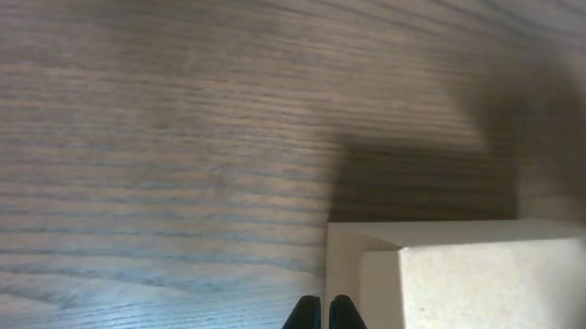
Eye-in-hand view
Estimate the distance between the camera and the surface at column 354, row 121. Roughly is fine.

The surface at column 354, row 121 appears at a camera distance of 289 millimeters.

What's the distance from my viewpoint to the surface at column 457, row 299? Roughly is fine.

The surface at column 457, row 299 appears at a camera distance of 190 millimeters.

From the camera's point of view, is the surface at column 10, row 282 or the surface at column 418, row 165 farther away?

Of the surface at column 418, row 165 and the surface at column 10, row 282, the one with the larger depth is the surface at column 418, row 165.

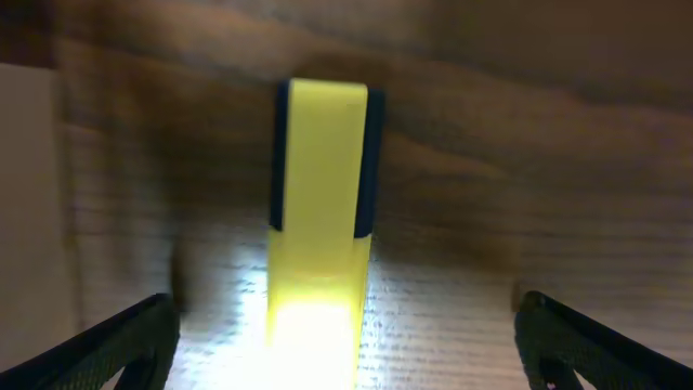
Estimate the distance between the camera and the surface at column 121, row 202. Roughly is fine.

The surface at column 121, row 202 appears at a camera distance of 91 millimeters.

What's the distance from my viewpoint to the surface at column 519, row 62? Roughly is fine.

The surface at column 519, row 62 appears at a camera distance of 82 millimeters.

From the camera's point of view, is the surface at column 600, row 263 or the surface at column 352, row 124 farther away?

Of the surface at column 352, row 124 and the surface at column 600, row 263, the one with the larger depth is the surface at column 600, row 263.

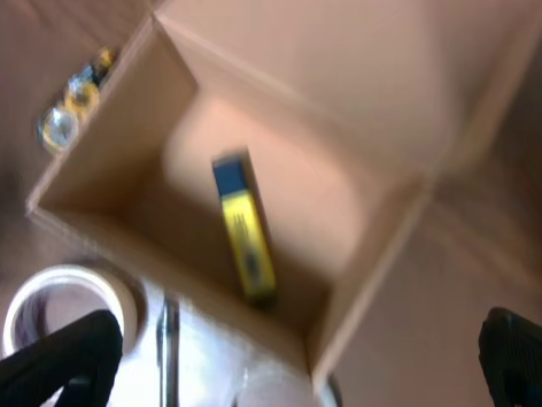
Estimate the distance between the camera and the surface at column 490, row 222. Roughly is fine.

The surface at column 490, row 222 appears at a camera distance of 295 millimeters.

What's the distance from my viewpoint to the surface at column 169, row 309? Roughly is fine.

The surface at column 169, row 309 appears at a camera distance of 309 millimeters.

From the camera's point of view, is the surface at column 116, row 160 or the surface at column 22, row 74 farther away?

Of the surface at column 22, row 74 and the surface at column 116, row 160, the one with the larger depth is the surface at column 22, row 74.

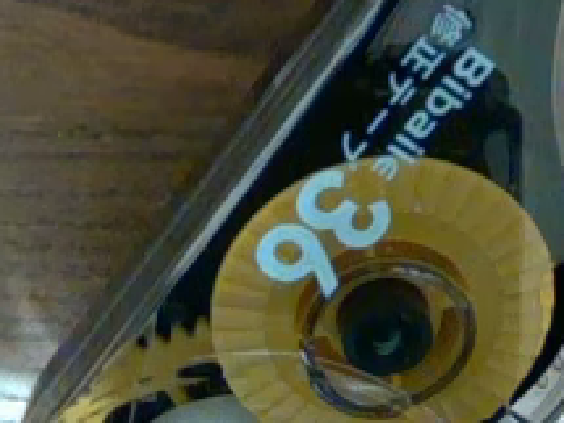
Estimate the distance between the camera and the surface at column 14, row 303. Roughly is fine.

The surface at column 14, row 303 appears at a camera distance of 106 millimeters.

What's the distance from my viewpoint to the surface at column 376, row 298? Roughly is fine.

The surface at column 376, row 298 appears at a camera distance of 76 millimeters.

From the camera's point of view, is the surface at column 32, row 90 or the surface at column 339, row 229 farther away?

Of the surface at column 339, row 229 and the surface at column 32, row 90, the one with the larger depth is the surface at column 32, row 90.

